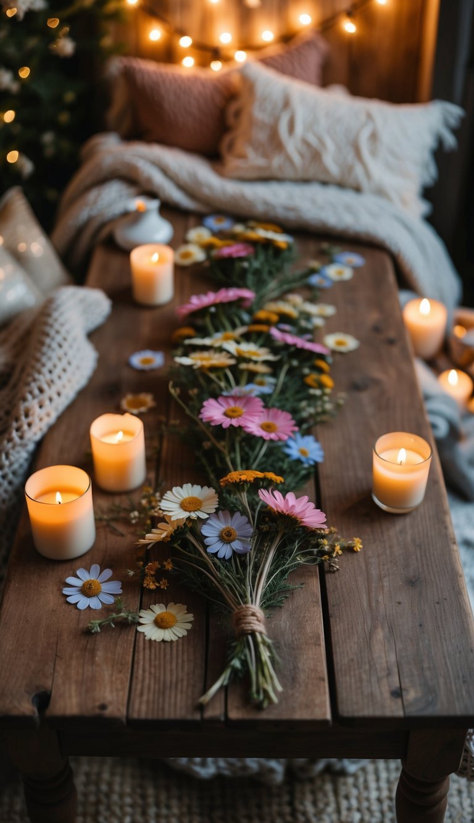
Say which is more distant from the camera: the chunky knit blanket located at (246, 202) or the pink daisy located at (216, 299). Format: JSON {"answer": "chunky knit blanket"}
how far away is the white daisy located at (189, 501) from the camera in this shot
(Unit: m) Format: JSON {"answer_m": 1.46}
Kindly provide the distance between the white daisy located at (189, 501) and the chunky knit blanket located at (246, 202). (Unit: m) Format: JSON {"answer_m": 0.80}
